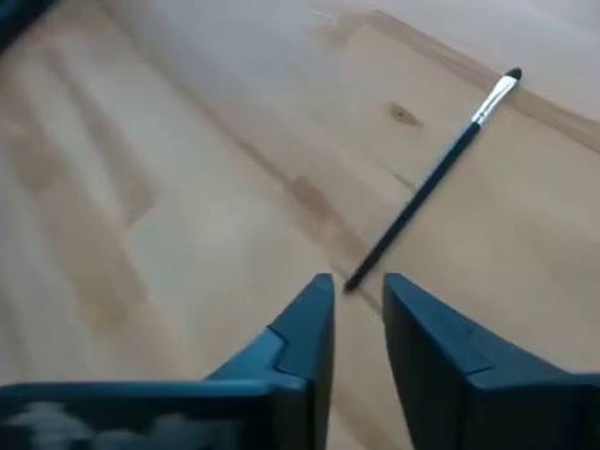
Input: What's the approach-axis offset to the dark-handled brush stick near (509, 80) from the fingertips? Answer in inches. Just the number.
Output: 5
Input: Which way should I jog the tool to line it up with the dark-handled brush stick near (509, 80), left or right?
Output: right
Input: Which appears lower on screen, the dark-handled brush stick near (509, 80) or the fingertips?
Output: the fingertips
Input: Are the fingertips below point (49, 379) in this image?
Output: no
